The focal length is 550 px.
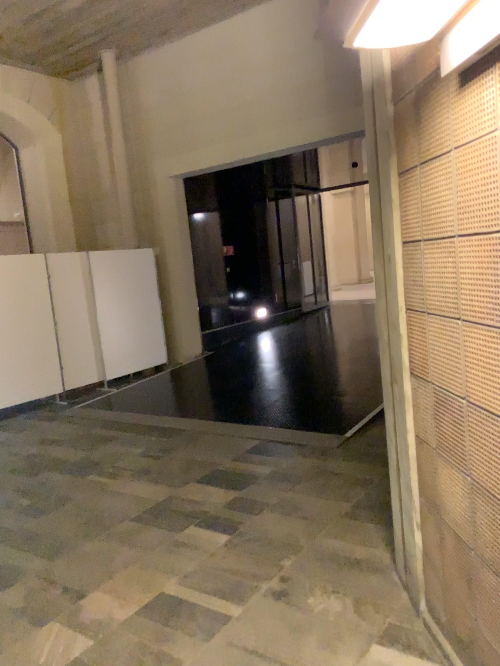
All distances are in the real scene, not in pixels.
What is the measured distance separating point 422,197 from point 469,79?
0.45 metres

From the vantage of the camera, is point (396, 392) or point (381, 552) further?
point (381, 552)

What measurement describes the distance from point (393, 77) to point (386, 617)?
7.06ft

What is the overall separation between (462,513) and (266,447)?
2938mm

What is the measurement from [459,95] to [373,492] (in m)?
2.69

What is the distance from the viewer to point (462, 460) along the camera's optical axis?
5.82ft

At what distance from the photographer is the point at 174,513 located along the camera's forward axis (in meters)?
3.57

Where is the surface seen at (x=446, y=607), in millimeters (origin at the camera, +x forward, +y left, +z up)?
(2044, -726, -1013)

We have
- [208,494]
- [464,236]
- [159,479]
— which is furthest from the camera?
[159,479]

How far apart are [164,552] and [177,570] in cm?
22

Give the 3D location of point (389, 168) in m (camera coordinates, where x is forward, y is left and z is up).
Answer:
(2.13, -0.54, 0.64)

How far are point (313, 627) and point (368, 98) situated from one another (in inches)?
86.2

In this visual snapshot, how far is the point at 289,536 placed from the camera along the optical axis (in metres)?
3.12

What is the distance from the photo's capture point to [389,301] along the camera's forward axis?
226cm

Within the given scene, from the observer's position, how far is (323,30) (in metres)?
1.47

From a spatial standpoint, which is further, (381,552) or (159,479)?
(159,479)

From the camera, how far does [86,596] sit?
8.94 feet

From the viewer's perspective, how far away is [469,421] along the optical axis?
1.69m

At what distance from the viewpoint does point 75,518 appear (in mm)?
3637

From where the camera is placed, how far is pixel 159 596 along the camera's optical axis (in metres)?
2.66

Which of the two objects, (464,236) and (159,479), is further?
(159,479)

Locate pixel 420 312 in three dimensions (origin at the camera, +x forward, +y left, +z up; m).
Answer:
(1.99, -0.61, 0.08)

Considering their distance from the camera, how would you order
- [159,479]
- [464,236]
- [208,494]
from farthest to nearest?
[159,479] > [208,494] > [464,236]
